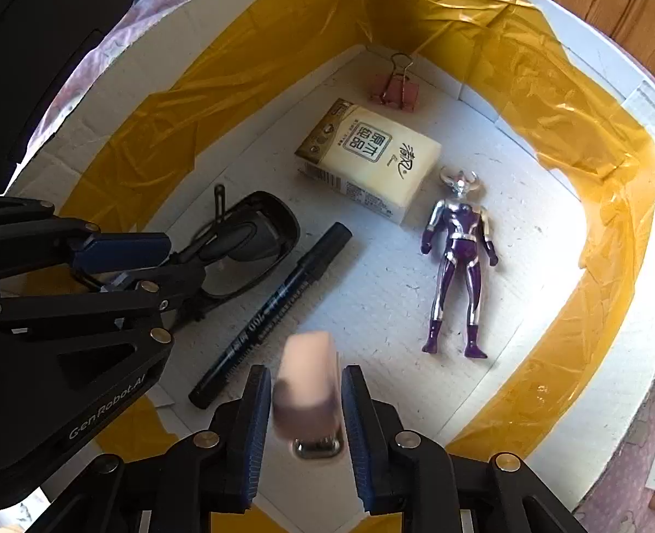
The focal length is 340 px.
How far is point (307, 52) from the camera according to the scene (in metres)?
0.203

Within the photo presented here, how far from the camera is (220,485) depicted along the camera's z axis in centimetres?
6.0

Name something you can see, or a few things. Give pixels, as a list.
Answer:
- blurred pink stapler (308, 379)

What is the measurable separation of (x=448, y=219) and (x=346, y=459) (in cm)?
15.2

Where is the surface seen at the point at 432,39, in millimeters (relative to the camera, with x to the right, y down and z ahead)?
(76, -159, 188)

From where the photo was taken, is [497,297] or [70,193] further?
[497,297]

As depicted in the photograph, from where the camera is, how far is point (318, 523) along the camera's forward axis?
0.158 m

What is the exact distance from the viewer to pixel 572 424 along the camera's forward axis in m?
0.160

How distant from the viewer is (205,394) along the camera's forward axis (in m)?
0.179

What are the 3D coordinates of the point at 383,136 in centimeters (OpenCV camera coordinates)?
(3.4, -7.8, 19.0)

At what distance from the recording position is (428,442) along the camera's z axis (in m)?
0.073

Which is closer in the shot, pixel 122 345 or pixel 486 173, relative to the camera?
pixel 122 345

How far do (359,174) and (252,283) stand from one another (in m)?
0.089

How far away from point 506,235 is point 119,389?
219 millimetres

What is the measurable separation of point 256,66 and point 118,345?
17.8 centimetres

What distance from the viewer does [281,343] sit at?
0.621 feet

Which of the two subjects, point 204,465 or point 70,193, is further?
point 70,193

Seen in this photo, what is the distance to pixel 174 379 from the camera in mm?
186
